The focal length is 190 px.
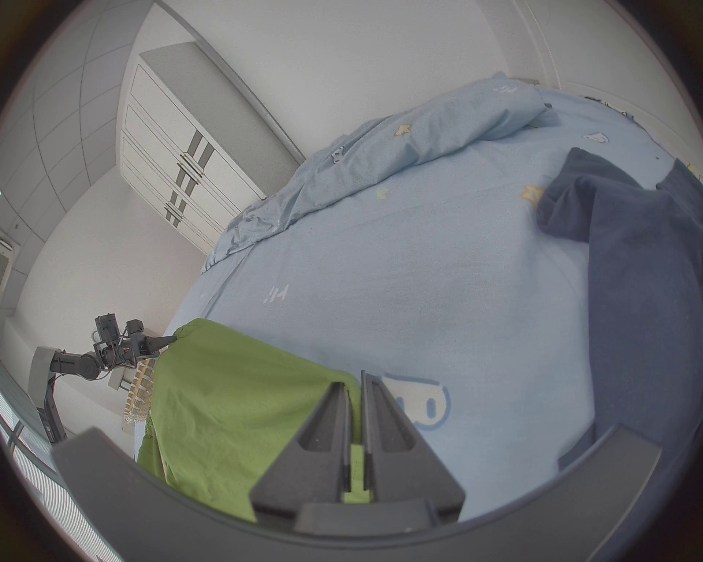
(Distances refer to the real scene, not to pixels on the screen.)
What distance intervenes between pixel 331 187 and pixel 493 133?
1.047 ft

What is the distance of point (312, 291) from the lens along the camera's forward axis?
8.83 inches

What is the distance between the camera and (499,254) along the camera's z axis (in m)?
0.121

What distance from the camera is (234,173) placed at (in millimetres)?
997

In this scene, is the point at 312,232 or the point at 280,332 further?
the point at 312,232

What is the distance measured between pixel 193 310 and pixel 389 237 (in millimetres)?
770

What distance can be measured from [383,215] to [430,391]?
8.37 inches

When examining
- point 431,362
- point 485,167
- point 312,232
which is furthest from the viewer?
point 312,232

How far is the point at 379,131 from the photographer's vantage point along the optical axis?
0.343m

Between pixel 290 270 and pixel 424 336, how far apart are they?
232mm

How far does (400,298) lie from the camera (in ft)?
0.497

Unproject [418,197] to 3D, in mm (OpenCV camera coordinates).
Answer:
(88, -108, 226)

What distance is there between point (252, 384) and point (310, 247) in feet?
0.719

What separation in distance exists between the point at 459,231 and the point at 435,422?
0.153m

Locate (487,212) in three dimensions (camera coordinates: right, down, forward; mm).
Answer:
(129, -65, 149)

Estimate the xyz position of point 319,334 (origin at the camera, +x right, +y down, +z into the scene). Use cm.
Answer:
(-3.0, 5.1, 17.6)

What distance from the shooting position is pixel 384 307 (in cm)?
15.4

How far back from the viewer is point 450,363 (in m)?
0.101

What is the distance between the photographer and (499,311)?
10.0 cm

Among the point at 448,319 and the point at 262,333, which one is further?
the point at 262,333

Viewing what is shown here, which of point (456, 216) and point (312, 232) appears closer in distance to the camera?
point (456, 216)

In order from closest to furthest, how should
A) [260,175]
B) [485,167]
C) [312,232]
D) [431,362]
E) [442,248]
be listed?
[431,362] < [442,248] < [485,167] < [312,232] < [260,175]

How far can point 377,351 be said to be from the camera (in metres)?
0.133
